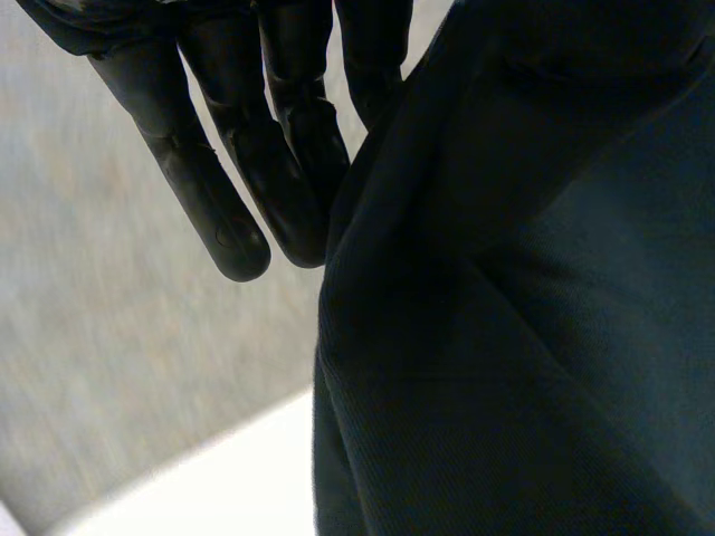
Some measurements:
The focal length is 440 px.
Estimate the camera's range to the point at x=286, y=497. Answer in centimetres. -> About 48.3cm from the camera.
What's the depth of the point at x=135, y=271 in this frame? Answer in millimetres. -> Its depth is about 607mm.
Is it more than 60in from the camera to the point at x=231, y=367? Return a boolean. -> False
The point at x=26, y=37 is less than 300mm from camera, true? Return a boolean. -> False
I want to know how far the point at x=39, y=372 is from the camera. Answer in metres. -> About 0.587m.
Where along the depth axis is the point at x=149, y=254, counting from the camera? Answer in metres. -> 0.609m from the camera.
